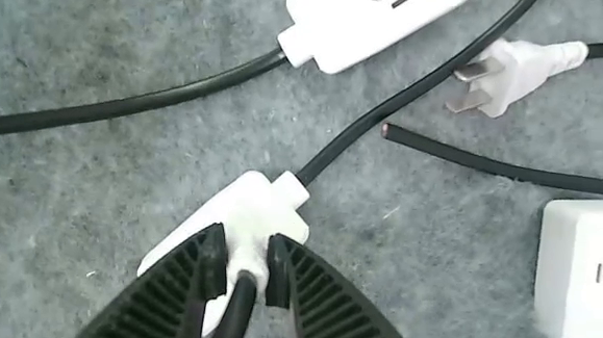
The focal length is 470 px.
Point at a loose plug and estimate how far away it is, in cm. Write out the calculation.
Location: (508, 74)
Edges: (449, 109), (553, 43)
Apparent span = sqrt((553 - 449)^2 + (109 - 43)^2) = 123 px
Actual span ≈ 3.9 cm
Depth = focal length * actual span / apparent span = 470 * 3.9 / 123 = 14.9 cm
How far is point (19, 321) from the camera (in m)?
0.150
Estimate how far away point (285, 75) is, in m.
0.146
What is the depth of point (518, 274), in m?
0.161
